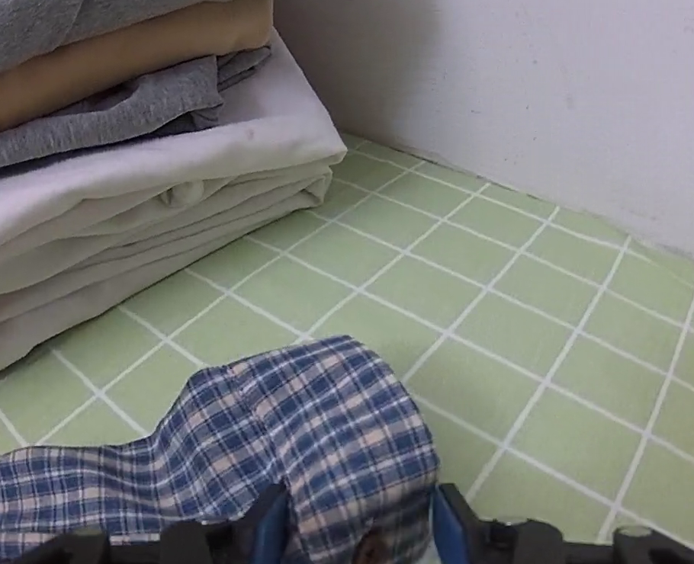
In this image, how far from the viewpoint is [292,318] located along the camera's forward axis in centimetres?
24.3

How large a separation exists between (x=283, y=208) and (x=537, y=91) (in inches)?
5.91

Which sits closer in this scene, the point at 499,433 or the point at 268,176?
the point at 499,433

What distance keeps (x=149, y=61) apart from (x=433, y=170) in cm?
18.6

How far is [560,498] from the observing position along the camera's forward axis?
6.73 inches

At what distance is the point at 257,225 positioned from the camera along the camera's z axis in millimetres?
295

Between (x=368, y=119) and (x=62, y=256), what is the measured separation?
0.737ft

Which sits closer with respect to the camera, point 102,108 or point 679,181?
point 102,108

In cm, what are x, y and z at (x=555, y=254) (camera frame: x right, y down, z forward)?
(10.6, -1.6, 27.9)

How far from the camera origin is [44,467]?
0.170 m

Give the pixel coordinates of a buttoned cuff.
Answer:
(355, 459)

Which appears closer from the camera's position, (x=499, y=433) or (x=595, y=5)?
(x=499, y=433)

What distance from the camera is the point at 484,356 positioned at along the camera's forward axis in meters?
0.224

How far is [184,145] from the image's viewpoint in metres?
0.229

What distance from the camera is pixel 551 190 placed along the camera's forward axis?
0.314m

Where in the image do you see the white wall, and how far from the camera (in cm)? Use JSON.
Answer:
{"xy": [621, 17], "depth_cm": 23.1}

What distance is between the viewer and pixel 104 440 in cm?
19.2

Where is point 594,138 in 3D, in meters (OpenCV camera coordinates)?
(0.129, -0.080, 0.277)

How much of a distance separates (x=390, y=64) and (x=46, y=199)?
221mm
